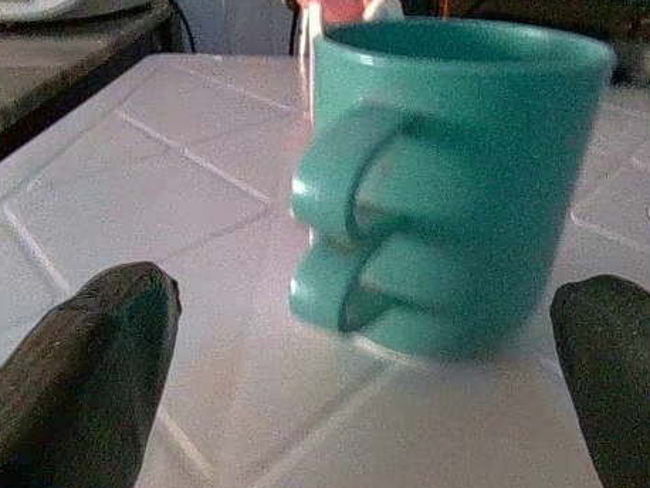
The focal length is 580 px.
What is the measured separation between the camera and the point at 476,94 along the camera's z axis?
13.3 cm

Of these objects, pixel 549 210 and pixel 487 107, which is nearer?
pixel 487 107

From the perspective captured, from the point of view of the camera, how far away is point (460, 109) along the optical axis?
135 millimetres

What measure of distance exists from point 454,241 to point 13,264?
0.601 feet

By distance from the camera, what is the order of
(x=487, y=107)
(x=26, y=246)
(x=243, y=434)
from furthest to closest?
1. (x=26, y=246)
2. (x=243, y=434)
3. (x=487, y=107)

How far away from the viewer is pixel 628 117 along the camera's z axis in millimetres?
440

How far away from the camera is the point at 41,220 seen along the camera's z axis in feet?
0.898

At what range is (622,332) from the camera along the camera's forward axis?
0.078 m

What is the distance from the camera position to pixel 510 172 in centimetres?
14.5

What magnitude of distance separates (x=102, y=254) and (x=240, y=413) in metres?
0.115

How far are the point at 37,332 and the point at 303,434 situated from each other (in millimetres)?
102

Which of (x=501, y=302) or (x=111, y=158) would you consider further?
(x=111, y=158)

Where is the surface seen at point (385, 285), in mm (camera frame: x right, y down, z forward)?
(17, 12, 166)

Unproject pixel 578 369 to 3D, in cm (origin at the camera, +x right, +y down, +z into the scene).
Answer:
(4.0, 2.0, 9.1)

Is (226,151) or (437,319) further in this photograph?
(226,151)

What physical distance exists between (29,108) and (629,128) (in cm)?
45.4

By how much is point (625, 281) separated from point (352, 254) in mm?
66

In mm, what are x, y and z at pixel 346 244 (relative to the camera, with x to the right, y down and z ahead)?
(5, 0, 140)

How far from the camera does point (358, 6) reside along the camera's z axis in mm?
546

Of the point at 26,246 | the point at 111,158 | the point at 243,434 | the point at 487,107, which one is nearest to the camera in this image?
the point at 487,107

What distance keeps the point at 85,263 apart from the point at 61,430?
0.192 m

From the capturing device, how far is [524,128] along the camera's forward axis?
0.139m

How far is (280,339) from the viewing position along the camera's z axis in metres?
0.196
